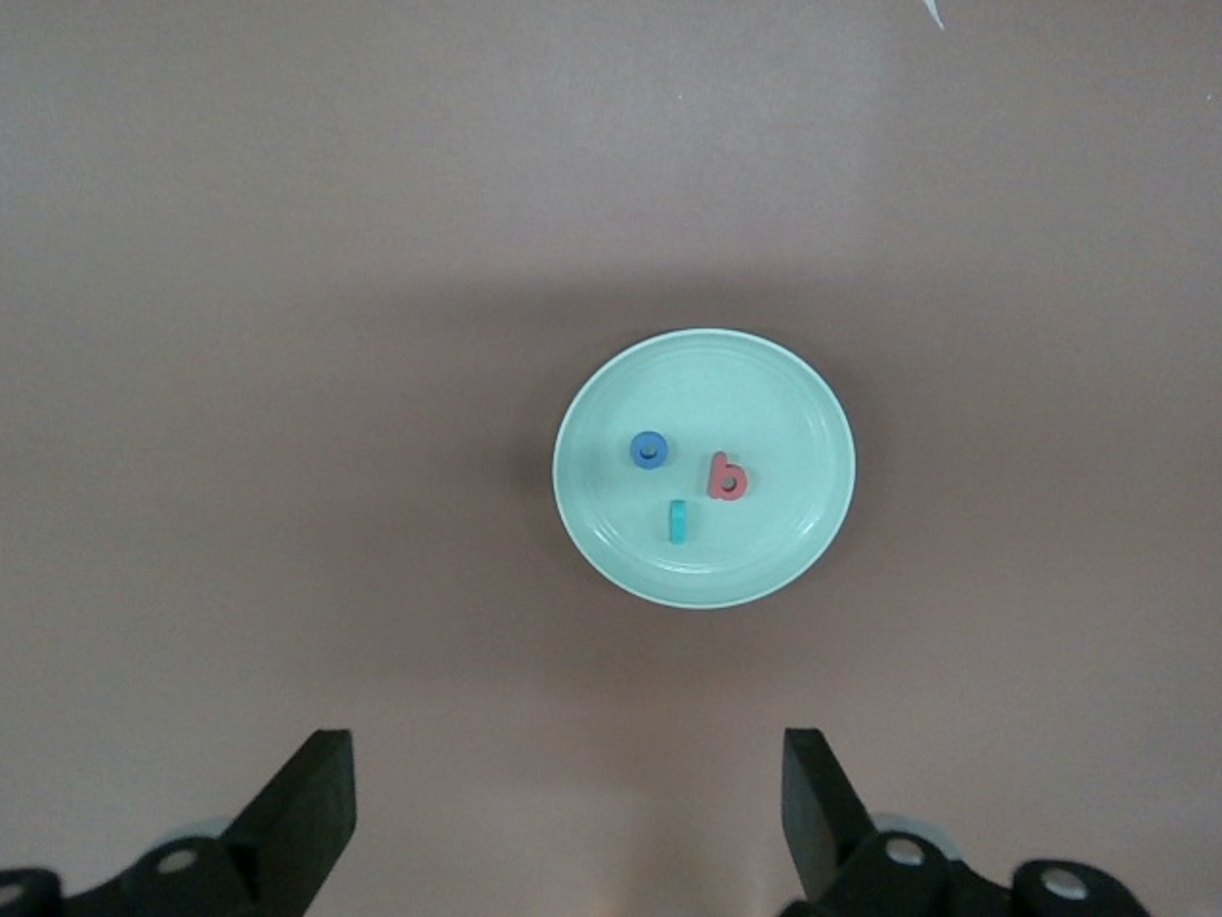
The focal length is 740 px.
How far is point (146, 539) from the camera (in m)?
0.547
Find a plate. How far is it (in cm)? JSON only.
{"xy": [718, 524], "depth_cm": 51.5}
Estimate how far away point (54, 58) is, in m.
0.435
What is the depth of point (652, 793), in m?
0.612
